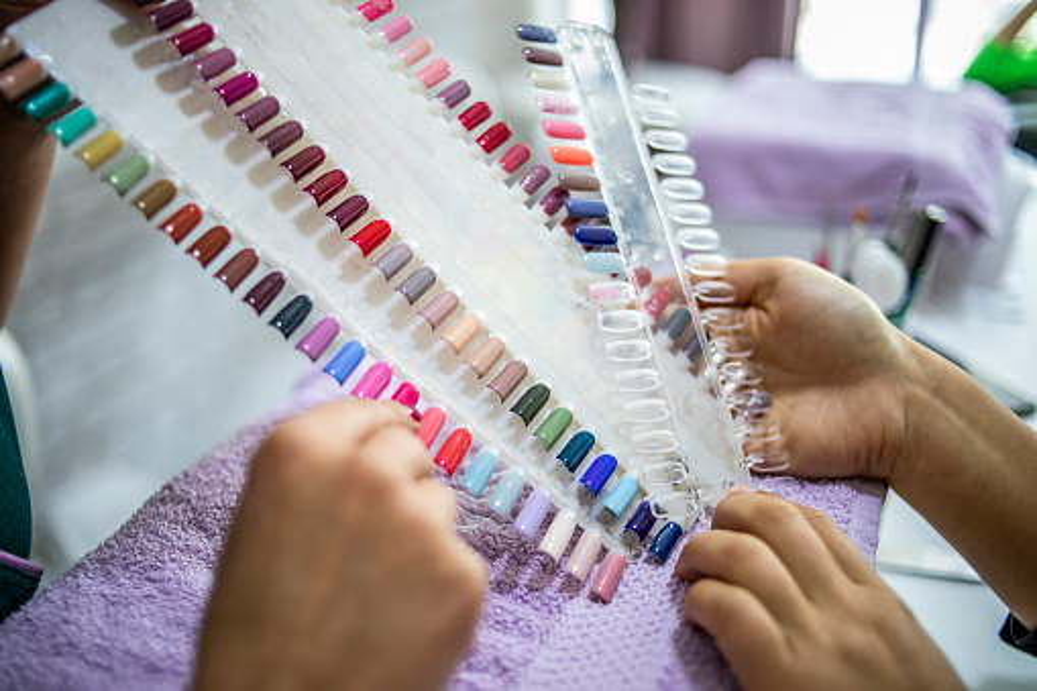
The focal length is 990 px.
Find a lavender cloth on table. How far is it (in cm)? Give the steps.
Location: (852, 149)
Edges: (693, 141), (1003, 157)
Apparent size = sqrt((1003 - 693)^2 + (157 - 141)^2) = 310 px
Actual size: about 33.0 cm
Distance = focal length * actual size / apparent size = 990 * 33.0 / 310 = 105.4 cm
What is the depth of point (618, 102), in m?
0.583
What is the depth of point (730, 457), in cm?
56.2
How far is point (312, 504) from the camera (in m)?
0.399
